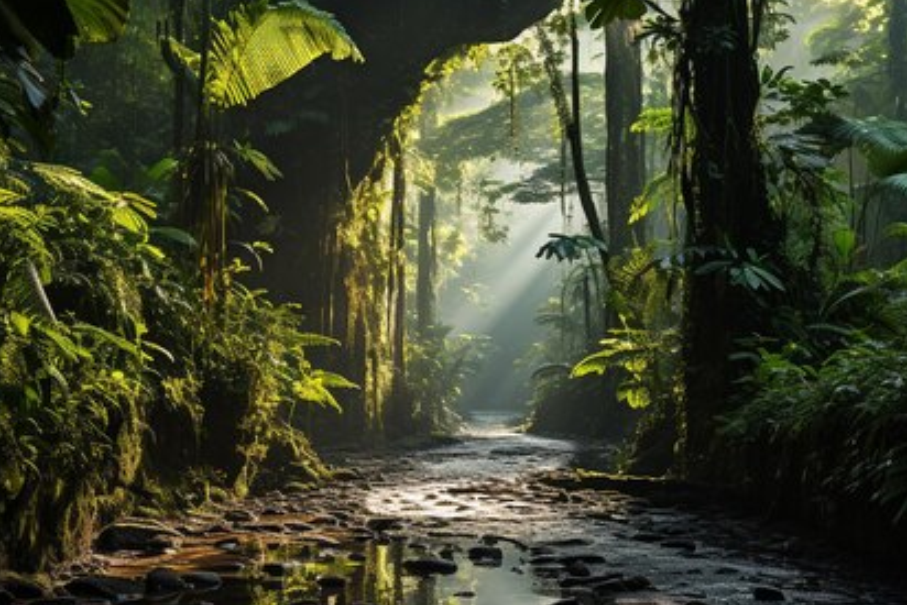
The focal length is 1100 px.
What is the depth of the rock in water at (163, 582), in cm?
458.2
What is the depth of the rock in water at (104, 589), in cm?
441.0
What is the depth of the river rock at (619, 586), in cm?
466.0
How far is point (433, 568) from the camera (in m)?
5.207
